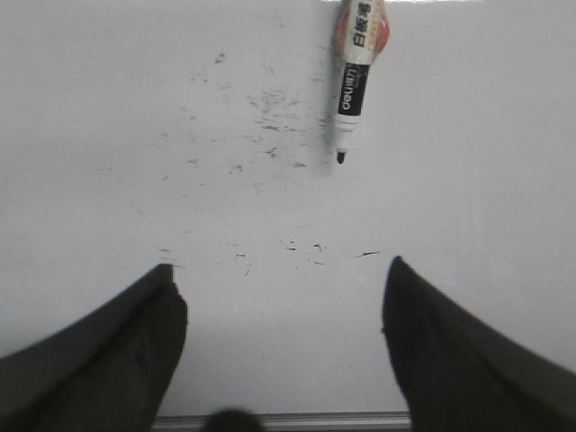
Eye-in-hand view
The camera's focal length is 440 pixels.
How far off is pixel 87,368 from pixel 31,237?
(A) 104 mm
(B) 277 mm
(C) 170 mm
Answer: (B) 277 mm
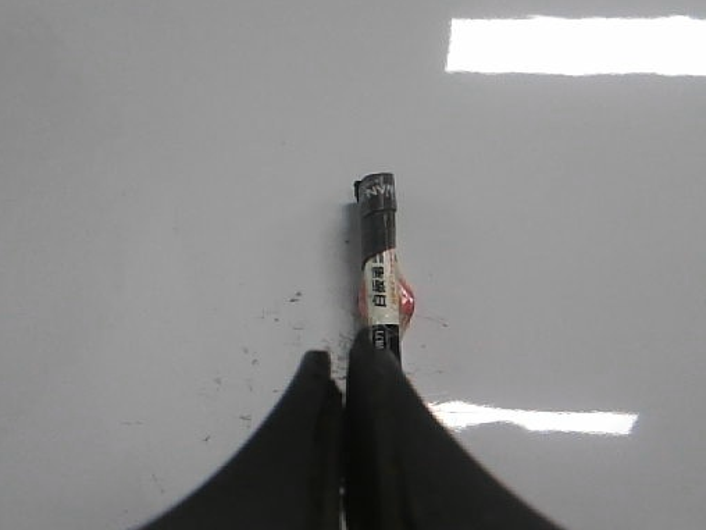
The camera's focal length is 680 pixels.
How far off is pixel 61,184 from pixel 496,299?
(A) 255 mm
(B) 133 mm
(C) 488 mm
Answer: (A) 255 mm
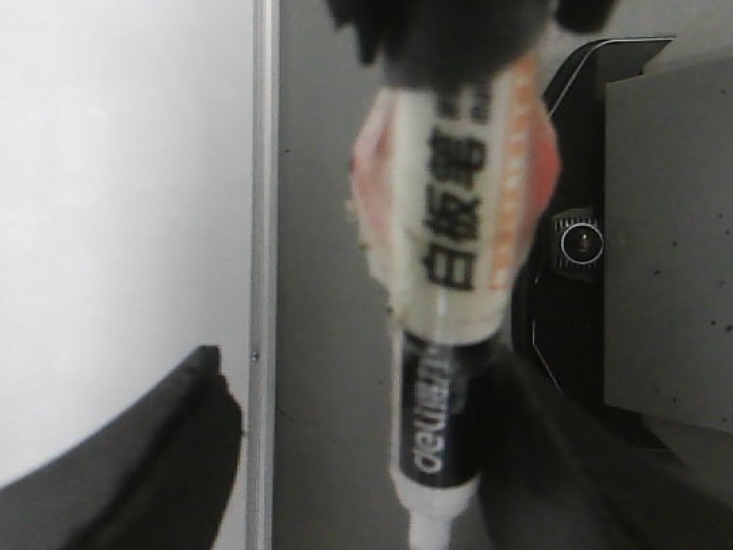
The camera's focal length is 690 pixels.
How far off is pixel 639,131 from pixel 691,353?
(A) 139 mm
(B) 415 mm
(C) 81 mm
(D) 240 mm
Answer: (D) 240 mm
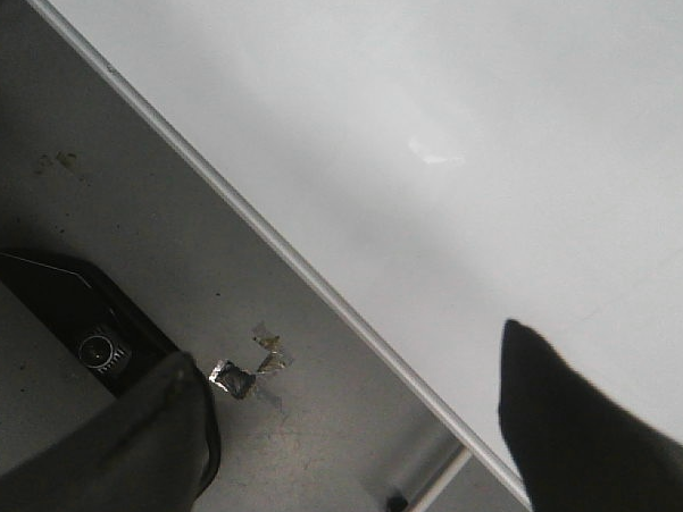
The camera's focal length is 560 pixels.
How far off is pixel 310,408 from pixel 581,189?
(A) 1594 mm
(B) 870 mm
(C) 5357 mm
(D) 2923 mm
Answer: (B) 870 mm
